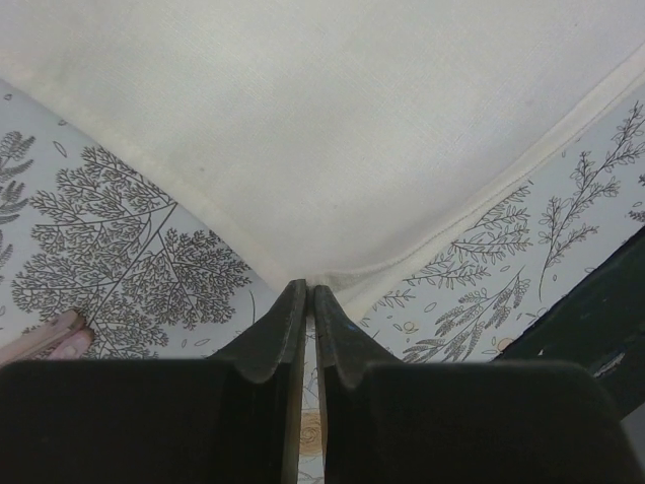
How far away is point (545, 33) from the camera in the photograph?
0.178m

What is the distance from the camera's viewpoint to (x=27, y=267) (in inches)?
7.39

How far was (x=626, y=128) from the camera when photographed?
0.203 metres

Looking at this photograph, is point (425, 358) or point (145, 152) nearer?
point (145, 152)

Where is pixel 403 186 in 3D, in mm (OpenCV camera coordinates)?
(39, -27, 192)

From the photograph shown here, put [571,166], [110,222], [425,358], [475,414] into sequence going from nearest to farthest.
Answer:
[475,414], [110,222], [571,166], [425,358]

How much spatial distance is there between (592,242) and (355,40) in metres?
0.174

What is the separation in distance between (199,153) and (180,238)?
44mm

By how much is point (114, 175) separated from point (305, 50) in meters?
0.101

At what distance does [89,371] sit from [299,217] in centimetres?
16.1

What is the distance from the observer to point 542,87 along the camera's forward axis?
18.5cm

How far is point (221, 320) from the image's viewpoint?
8.40 inches

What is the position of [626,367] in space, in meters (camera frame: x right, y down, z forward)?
(0.205, 0.085, 0.269)

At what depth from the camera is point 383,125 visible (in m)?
0.182

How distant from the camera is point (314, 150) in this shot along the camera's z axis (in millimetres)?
181

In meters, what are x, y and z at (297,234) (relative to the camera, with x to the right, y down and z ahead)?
(-0.012, -0.003, 0.195)

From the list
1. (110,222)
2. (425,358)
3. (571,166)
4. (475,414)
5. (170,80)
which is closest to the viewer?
(475,414)

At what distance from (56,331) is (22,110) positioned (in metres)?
0.104

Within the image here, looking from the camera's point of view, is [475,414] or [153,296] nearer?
[475,414]

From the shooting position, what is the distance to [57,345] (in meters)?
0.196

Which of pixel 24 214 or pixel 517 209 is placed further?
pixel 517 209

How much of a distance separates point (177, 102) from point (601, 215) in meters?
0.227

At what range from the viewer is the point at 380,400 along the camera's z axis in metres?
0.040
